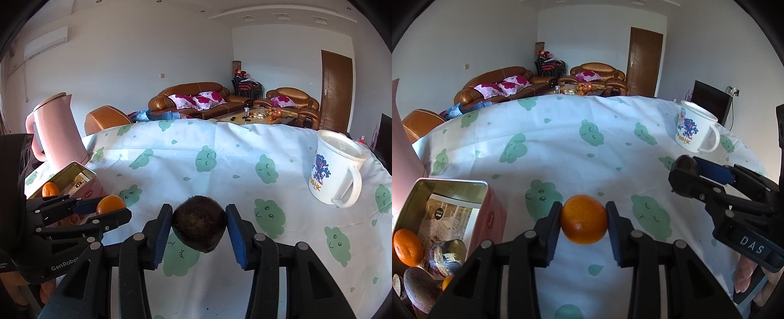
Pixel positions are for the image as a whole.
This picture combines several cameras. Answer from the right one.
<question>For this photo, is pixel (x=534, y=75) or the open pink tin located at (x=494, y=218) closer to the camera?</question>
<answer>open pink tin located at (x=494, y=218)</answer>
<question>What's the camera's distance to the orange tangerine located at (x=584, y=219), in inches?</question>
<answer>3.8</answer>
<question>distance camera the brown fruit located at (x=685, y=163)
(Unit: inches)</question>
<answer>4.7</answer>
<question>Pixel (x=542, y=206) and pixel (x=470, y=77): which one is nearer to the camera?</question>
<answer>pixel (x=542, y=206)</answer>
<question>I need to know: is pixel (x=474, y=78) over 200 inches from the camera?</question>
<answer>no</answer>
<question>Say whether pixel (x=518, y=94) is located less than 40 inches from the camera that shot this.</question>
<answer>no</answer>
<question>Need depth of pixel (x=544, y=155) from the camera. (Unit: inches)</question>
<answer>9.1</answer>
